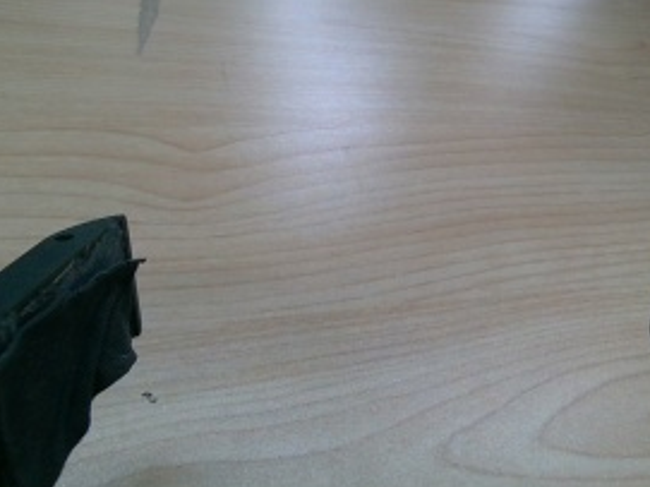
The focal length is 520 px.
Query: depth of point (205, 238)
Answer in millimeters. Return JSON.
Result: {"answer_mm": 164}
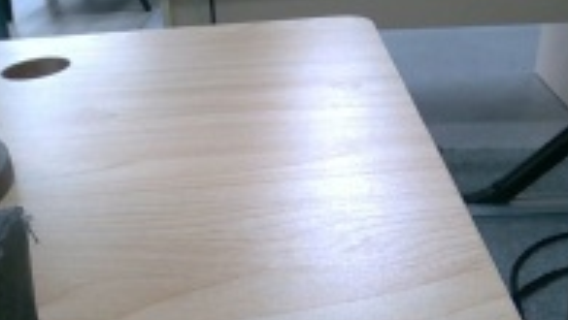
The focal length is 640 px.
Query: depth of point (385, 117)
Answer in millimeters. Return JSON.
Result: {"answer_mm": 341}
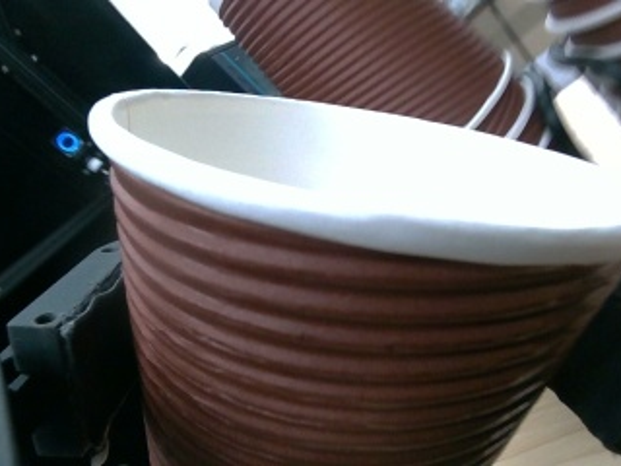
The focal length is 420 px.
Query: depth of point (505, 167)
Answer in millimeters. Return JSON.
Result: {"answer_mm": 101}
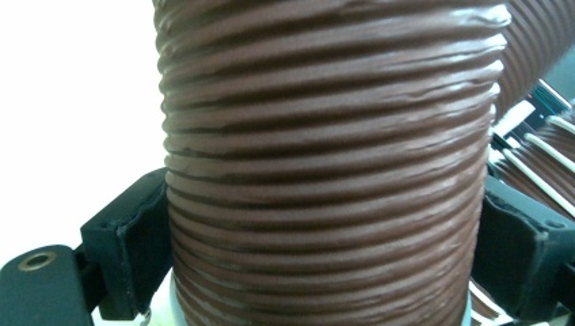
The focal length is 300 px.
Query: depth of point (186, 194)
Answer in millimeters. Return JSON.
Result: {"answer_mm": 62}
